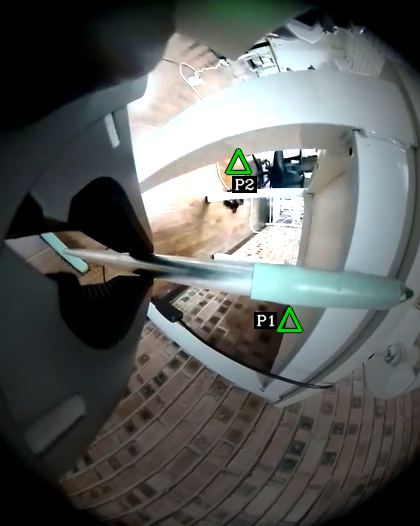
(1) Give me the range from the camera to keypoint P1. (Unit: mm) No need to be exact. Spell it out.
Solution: Four hundred thirty millimetres.
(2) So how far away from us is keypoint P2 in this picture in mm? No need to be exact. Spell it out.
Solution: One thousand two hundred one millimetres.
